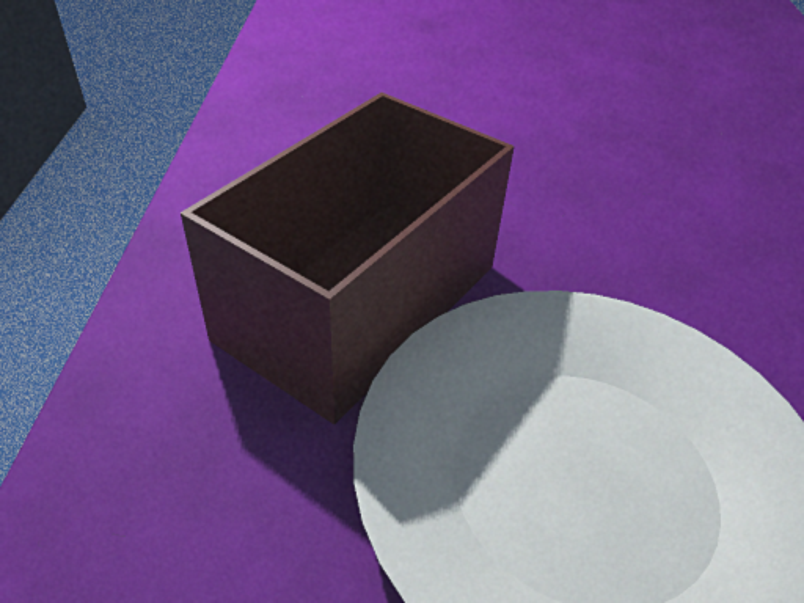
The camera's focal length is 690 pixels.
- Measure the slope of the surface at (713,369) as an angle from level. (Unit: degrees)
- 24°
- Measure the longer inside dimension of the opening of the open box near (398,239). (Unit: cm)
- 13.3 cm
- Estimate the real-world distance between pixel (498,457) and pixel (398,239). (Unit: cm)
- 10.5 cm
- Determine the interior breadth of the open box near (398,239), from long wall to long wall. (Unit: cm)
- 7.7 cm
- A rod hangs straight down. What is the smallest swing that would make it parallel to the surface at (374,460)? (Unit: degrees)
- 66°
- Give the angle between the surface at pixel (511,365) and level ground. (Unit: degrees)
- 22°
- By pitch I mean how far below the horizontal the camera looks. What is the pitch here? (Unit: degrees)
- 44°
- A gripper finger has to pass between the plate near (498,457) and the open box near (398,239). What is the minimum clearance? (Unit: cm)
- 0.5 cm
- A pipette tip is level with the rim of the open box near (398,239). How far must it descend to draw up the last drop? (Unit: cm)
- 7.7 cm
